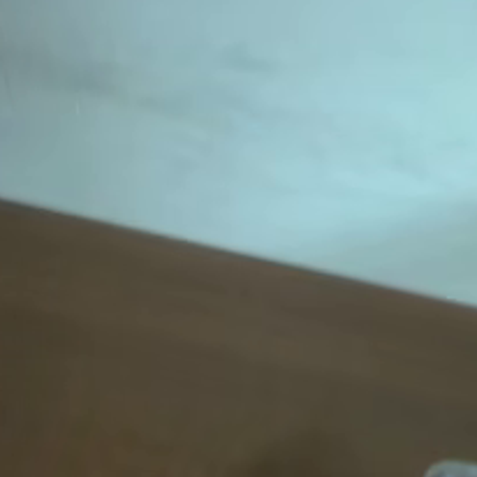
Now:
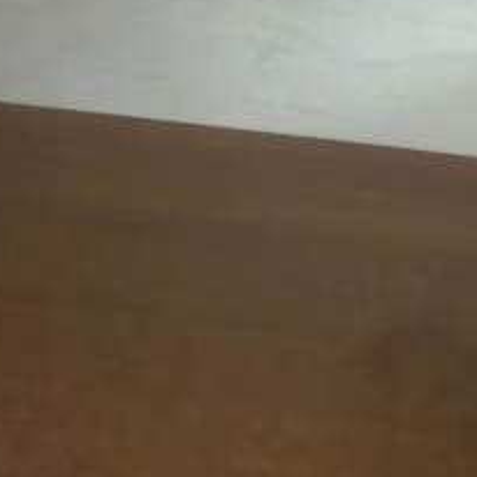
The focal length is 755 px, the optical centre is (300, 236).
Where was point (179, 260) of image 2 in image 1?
[71, 371]
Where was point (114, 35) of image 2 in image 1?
[35, 133]
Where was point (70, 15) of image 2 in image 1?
out of view
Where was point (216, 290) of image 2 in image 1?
[103, 406]
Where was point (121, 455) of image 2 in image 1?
out of view
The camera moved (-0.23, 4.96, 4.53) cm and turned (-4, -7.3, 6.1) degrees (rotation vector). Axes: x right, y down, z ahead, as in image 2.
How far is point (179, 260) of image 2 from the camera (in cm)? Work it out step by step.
Same point in image 1: (71, 371)
Lens distortion: small
Corrected for the turn = (71, 371) rotated by (4, 7.3, -6.1) degrees = (186, 332)
Parallax in y = 332 - 260 = 72 px
Pixels from centre = 332 - 236 = 96 px
Depth = (focal length * move down - pixels from centre * move ahead) / parallax = (755 * 4.96 - 96 * 4.53) / 72 = (3744.8 - 434.88) / 72 = 3309.92 / 72 = 46.0 cm
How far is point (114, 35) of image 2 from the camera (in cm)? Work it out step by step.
Same point in image 1: (35, 133)
Lens distortion: small
Corrected for the turn = (35, 133) rotated by (4, 7.3, -6.1) degrees = (125, 107)
Parallax in y = 107 - 35 = 72 px
Pixels from centre = 107 - 236 = -129 px
Depth = (focal length * move down - pixels from centre * move ahead) / parallax = (755 * 4.96 - (-129) * 4.53) / 72 = (3744.8 - (-584.37)) / 72 = 4329.17 / 72 = 60.1 cm
